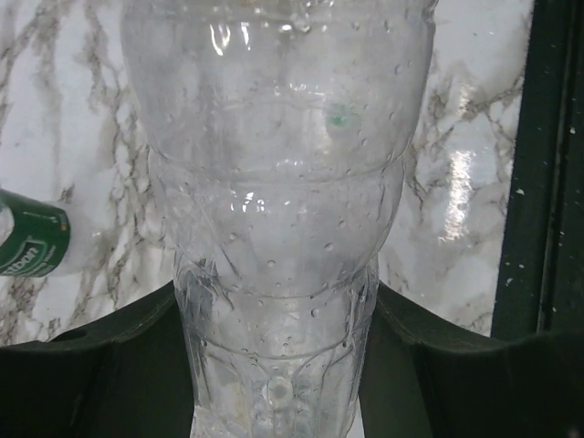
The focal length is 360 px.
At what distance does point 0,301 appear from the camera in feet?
1.074

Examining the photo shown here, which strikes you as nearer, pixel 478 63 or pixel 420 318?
pixel 420 318

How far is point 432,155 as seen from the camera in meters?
0.287

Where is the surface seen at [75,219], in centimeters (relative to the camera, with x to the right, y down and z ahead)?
(-17.5, -0.3, 28.2)

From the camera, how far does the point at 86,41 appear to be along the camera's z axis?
0.362m

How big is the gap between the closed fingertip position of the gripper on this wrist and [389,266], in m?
0.152

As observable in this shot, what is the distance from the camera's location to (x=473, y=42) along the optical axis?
11.69 inches

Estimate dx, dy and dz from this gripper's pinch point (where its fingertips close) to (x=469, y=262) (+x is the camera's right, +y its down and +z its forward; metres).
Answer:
(0.139, 0.011, 0.120)

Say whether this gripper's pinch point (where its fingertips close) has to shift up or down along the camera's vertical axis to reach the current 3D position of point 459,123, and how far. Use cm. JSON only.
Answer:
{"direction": "up", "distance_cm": 10.0}

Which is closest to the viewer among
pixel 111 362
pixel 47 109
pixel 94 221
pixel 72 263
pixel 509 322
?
pixel 111 362

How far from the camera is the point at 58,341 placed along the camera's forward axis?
7.5cm

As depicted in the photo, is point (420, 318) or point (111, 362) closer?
point (111, 362)

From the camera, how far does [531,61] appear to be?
290 mm

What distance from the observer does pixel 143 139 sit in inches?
13.03

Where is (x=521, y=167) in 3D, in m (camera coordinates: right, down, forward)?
(0.179, -0.044, 0.280)

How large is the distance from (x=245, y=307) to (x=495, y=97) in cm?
30.1

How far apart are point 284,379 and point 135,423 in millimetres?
35

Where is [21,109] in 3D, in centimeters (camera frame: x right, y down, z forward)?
(-27.9, -11.7, 36.1)

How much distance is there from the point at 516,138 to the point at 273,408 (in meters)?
0.297

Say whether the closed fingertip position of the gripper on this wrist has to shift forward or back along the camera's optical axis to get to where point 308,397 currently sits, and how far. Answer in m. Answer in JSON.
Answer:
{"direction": "back", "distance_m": 0.074}

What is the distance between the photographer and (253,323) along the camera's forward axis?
70mm

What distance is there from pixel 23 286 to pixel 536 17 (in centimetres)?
50.7

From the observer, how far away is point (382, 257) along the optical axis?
0.280 metres

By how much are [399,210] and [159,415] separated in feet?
0.776

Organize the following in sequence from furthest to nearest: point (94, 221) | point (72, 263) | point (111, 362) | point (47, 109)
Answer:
point (47, 109) > point (94, 221) > point (72, 263) > point (111, 362)

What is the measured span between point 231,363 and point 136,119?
0.323 meters

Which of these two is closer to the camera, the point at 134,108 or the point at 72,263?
the point at 72,263
